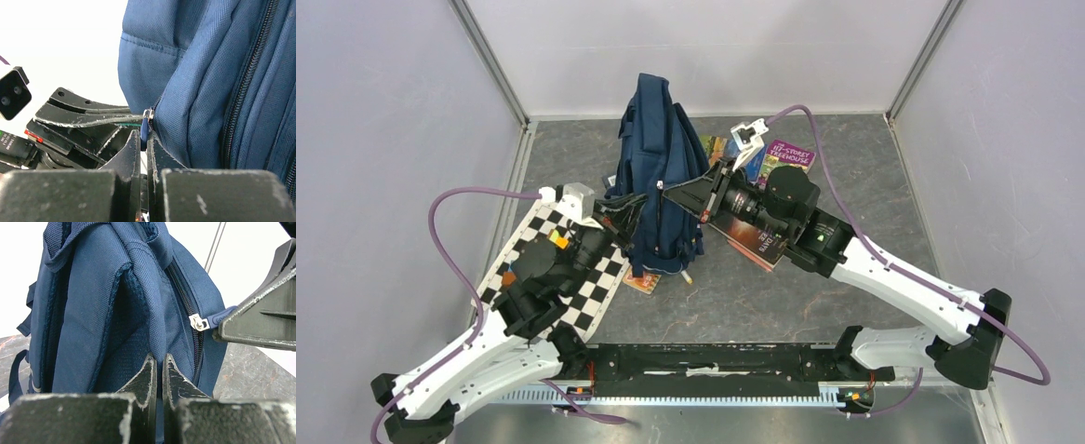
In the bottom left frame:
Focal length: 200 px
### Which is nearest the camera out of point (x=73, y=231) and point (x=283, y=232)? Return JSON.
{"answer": "point (x=73, y=231)"}

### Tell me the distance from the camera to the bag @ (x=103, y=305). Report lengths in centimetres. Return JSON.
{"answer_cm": 13.5}

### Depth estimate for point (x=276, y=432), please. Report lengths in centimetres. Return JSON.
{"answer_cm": 2.9}

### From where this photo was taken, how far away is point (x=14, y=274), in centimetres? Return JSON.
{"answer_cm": 57.5}

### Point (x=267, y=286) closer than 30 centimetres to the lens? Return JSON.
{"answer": true}

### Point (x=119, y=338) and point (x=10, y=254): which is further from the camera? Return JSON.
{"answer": "point (x=10, y=254)"}

